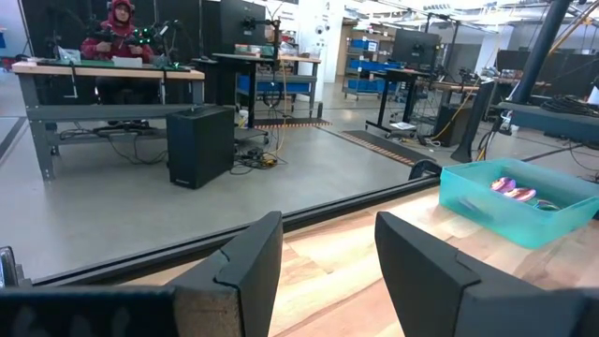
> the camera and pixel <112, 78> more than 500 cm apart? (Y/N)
N.
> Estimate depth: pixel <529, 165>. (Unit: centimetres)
64.9 cm.
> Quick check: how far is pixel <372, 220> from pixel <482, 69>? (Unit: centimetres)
528.6 cm.
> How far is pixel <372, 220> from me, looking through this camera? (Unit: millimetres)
483 mm.
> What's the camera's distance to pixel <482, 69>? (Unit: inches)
185.2 in.
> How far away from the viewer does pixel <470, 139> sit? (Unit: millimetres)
3674 mm.
